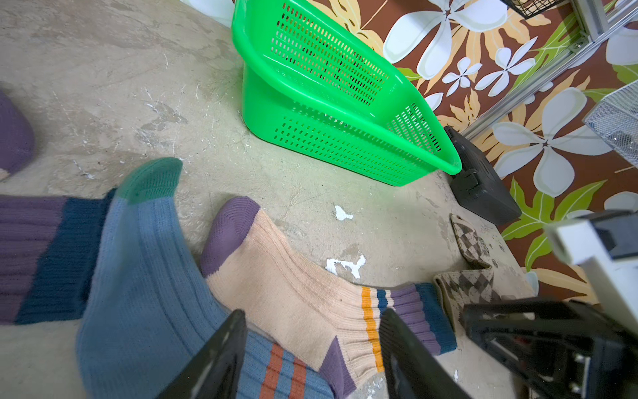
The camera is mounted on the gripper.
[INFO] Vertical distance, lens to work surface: 19 centimeters
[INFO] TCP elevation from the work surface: 10 centimeters
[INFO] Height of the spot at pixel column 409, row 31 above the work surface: 15 centimeters
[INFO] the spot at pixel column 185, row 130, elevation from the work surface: 0 centimeters
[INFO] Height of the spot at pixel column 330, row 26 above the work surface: 9 centimeters
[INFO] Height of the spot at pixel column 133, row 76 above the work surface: 0 centimeters
